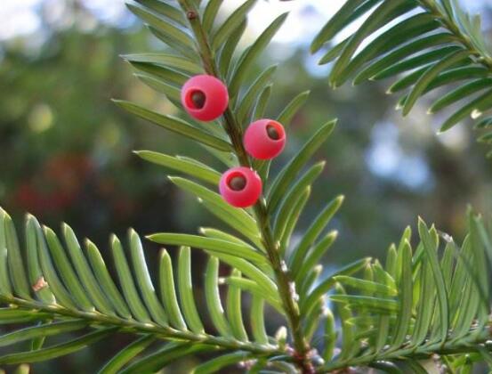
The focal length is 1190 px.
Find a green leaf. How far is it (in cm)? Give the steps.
Position in the image: (437, 277)
Edges: (421, 219), (445, 339)
Size in the image = √((445 − 421)² + (339 − 219)²) = 122 px
Real size ≈ 2.5 cm
Depth = focal length × real size / size in the image = 1190 × 2.5 / 122 = 24.4 cm
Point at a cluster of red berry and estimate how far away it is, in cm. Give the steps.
Position in the image: (254, 141)
Edges: (199, 75), (261, 194)
Size in the image = √((261 − 199)² + (194 − 75)²) = 134 px
Real size ≈ 2.7 cm
Depth = focal length × real size / size in the image = 1190 × 2.7 / 134 = 24.0 cm
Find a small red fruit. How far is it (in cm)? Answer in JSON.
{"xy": [205, 97], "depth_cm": 23.8}
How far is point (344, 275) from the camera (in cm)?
27.0
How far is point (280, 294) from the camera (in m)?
0.268
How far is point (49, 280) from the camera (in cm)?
26.1
